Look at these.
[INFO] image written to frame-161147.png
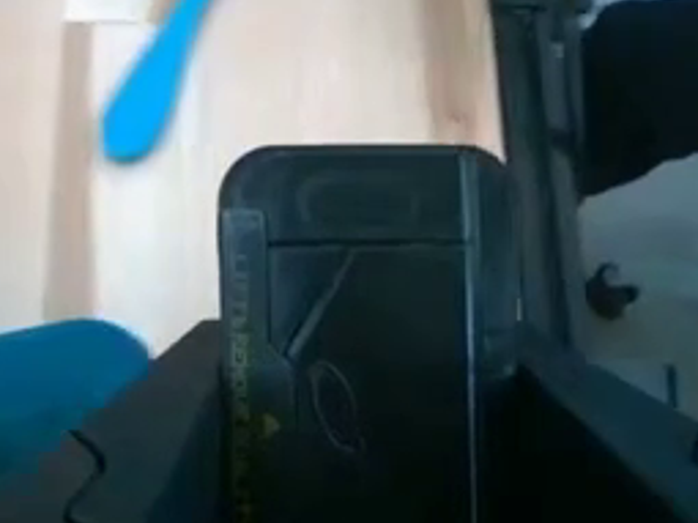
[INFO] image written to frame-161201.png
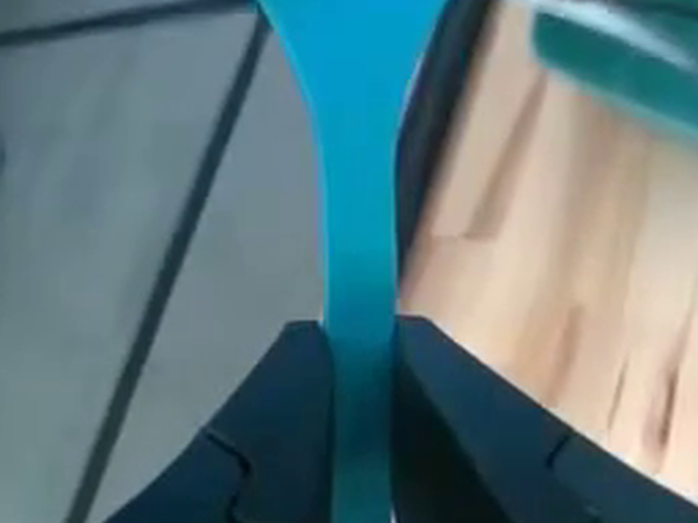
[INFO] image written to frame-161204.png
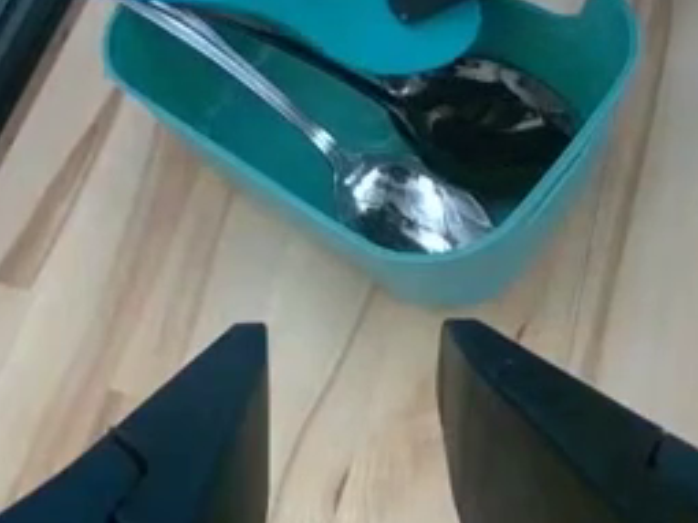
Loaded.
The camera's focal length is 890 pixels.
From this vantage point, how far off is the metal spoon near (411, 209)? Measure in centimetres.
27.1 centimetres
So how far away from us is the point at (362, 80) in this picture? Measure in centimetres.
28.8 centimetres
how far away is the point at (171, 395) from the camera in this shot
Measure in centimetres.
8.2 centimetres
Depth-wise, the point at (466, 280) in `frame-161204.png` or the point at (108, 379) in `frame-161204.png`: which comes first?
the point at (466, 280) in `frame-161204.png`
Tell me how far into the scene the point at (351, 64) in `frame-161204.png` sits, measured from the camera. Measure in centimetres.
27.8 centimetres
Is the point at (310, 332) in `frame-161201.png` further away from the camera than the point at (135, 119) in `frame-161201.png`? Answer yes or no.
no
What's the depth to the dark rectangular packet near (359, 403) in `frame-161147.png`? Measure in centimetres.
8.7 centimetres
